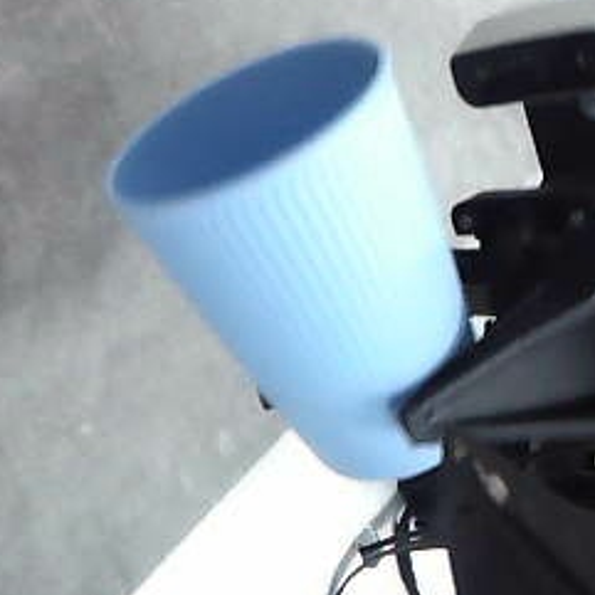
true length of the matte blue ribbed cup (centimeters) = 11.1
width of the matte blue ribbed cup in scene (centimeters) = 5.8
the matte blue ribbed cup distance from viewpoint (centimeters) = 23.0
